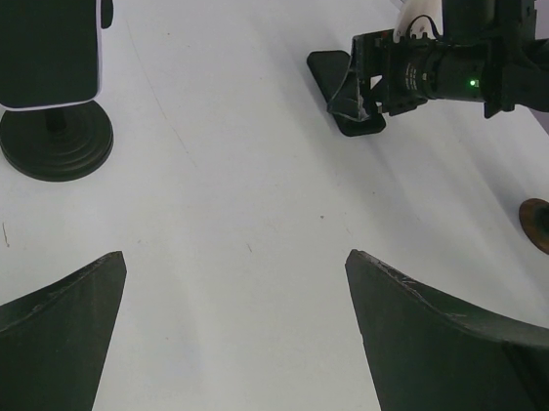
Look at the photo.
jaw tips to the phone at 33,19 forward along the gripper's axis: 6.1 in
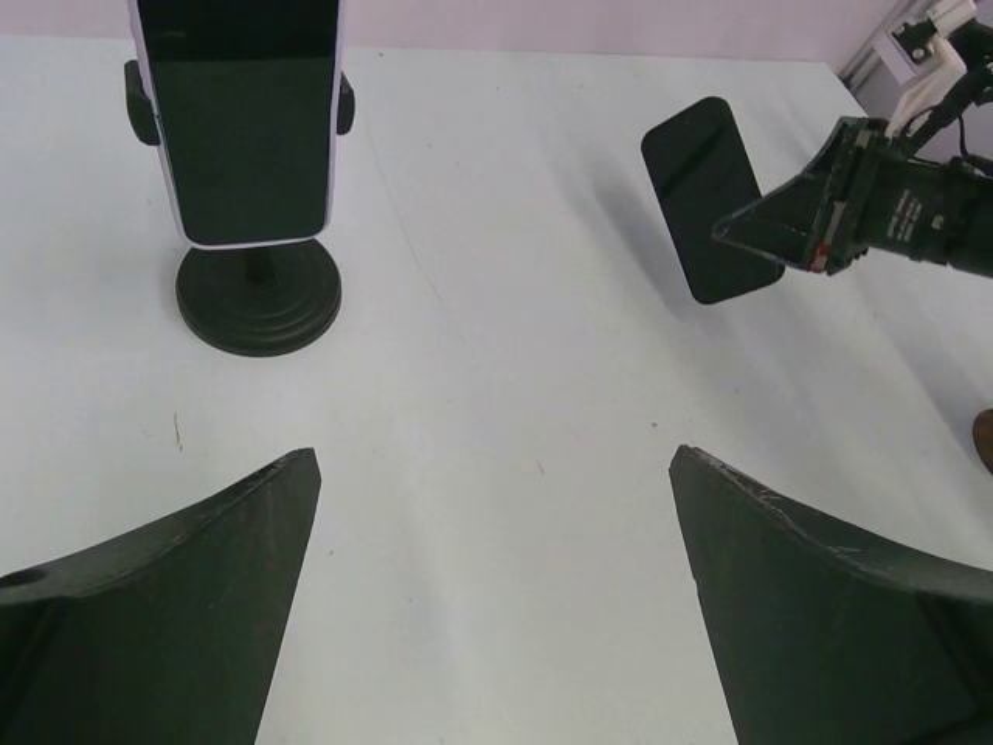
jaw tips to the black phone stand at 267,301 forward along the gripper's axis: 9.1 in
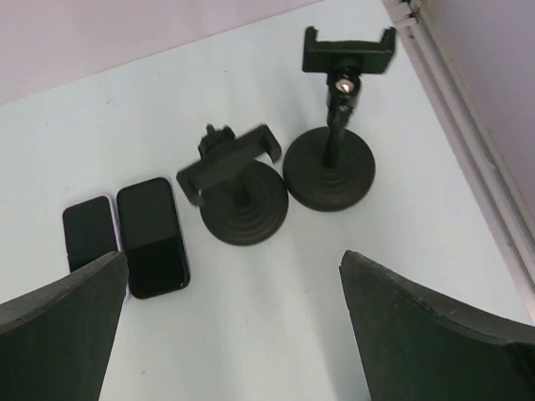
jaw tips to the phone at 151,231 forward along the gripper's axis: 8.0 in
